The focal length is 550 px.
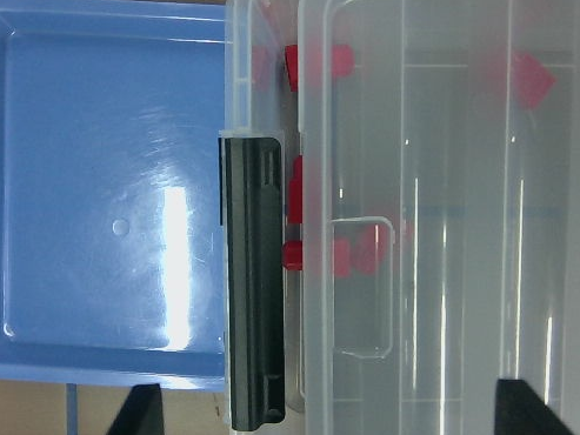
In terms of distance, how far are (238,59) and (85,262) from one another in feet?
0.903

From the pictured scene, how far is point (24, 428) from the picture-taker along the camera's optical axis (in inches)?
20.22

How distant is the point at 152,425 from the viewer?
13.6 cm

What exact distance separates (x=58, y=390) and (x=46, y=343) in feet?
0.153

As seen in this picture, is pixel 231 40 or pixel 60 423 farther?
pixel 60 423

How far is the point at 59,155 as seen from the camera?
1.575ft

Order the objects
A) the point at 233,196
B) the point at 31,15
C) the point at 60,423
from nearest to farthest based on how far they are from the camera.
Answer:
1. the point at 233,196
2. the point at 31,15
3. the point at 60,423

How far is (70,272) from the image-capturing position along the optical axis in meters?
0.493

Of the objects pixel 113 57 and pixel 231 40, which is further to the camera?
pixel 113 57

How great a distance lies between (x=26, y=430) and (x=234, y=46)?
42.2 cm

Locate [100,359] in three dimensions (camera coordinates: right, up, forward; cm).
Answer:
(-16.9, -12.6, 48.9)

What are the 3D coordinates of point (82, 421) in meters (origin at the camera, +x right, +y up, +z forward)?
(-0.193, -0.190, 0.512)

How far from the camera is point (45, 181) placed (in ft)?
1.584

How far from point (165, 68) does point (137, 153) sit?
0.078 m

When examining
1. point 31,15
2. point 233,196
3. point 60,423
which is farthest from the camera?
point 60,423

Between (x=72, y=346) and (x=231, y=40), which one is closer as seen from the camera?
(x=231, y=40)

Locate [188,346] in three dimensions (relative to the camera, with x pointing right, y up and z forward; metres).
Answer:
(-0.092, -0.117, 0.501)

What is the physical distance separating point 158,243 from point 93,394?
0.155 metres

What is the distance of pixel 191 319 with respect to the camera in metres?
0.498

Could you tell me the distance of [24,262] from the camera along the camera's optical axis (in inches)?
19.35

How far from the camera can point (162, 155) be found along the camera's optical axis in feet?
1.575

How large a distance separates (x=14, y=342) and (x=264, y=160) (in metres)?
0.335

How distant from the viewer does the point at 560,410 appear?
13.21 inches
